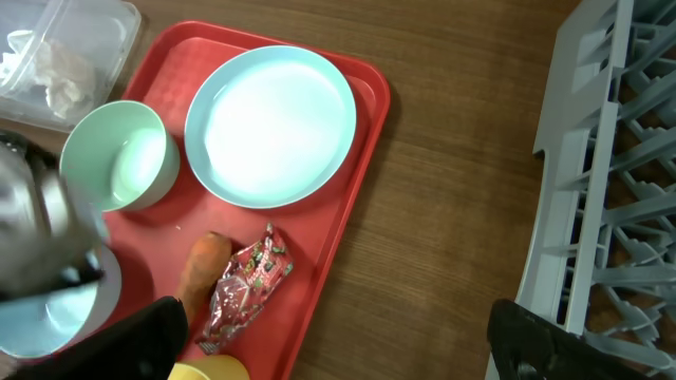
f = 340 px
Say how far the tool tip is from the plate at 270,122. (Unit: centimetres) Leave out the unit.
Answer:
31.0
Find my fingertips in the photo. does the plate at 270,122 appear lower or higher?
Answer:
higher
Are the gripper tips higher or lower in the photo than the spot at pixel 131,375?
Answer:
higher
